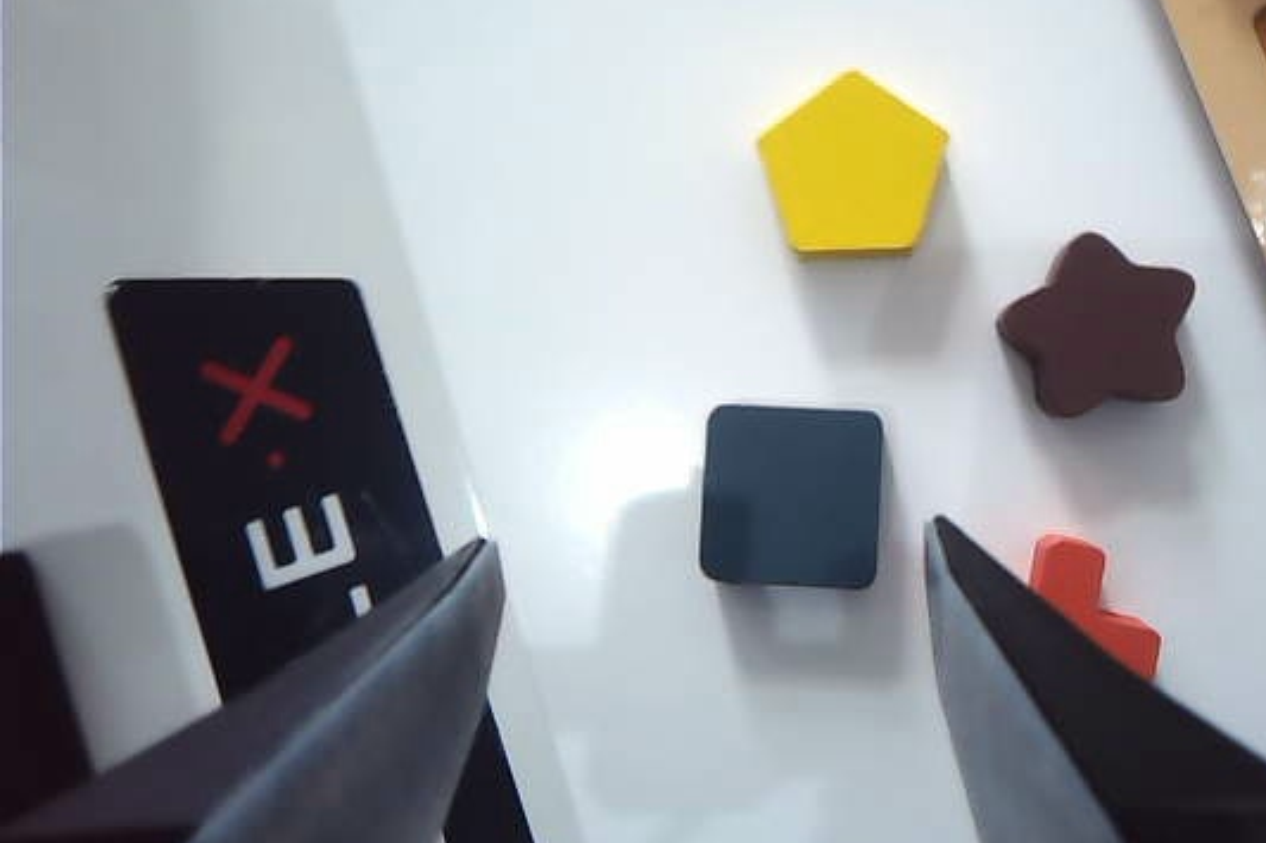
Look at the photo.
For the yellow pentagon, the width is 3 cm.
